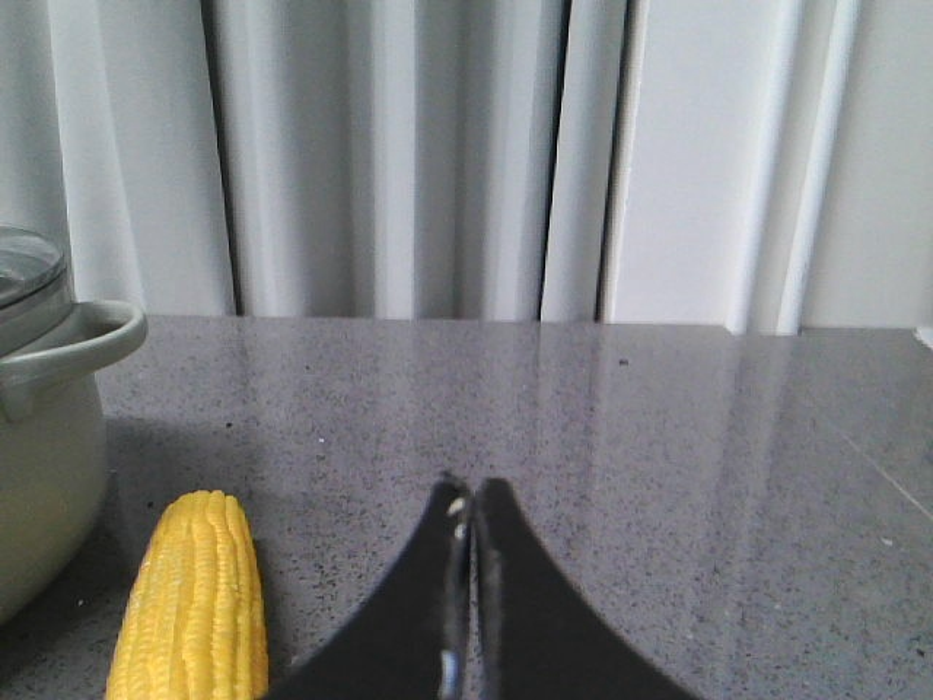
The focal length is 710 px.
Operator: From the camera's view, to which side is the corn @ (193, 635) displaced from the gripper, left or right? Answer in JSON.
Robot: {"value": "left"}
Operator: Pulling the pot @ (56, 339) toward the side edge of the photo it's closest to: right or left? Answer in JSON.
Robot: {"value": "left"}
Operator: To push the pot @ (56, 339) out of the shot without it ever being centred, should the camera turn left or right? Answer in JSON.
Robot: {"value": "right"}
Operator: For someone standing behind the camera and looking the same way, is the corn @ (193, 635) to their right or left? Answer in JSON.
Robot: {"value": "left"}
